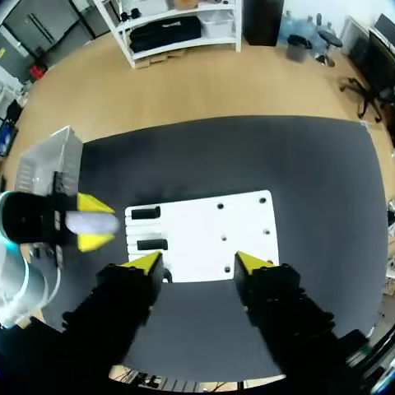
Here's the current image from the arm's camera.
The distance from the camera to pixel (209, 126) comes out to 36 centimetres.
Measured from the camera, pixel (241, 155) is 34 centimetres away.
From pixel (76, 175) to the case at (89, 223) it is 33 centimetres.
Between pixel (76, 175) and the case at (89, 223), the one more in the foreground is the case at (89, 223).
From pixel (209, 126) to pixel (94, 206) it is 29 centimetres.
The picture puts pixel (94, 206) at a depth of 17 centimetres.
